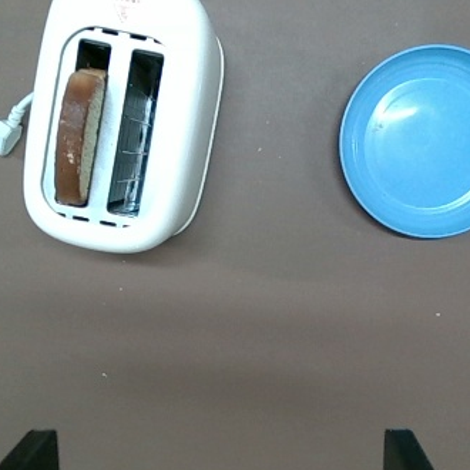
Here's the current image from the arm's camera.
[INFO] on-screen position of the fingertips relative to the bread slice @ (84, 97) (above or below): below
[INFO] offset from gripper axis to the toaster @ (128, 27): 9.0 centimetres left / 19.6 centimetres up
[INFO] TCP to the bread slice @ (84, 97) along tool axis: 24.4 centimetres
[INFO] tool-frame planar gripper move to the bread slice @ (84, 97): 11.5 centimetres left / 13.8 centimetres up
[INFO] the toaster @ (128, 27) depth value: 42.1 centimetres
